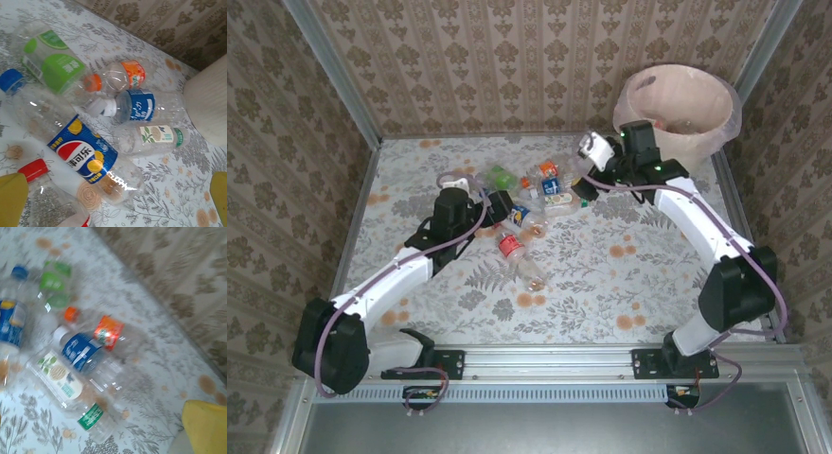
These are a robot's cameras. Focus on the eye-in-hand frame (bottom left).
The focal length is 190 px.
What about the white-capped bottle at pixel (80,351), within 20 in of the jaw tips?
yep

